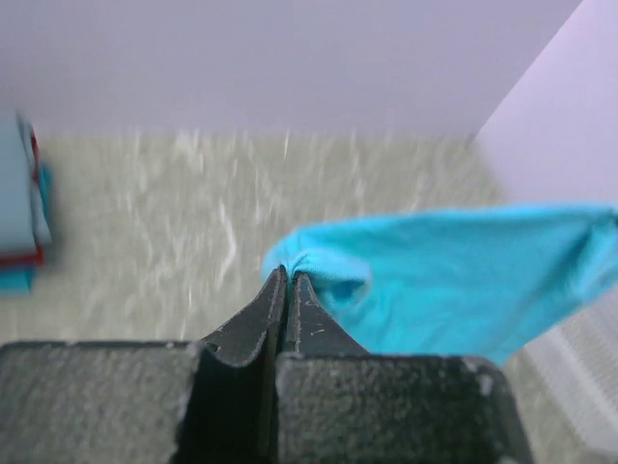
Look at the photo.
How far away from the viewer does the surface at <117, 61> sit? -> 56.7cm.
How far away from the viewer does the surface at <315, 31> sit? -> 61.1cm.
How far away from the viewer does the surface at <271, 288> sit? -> 11.9cm.
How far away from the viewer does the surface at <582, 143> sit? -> 72.6cm.
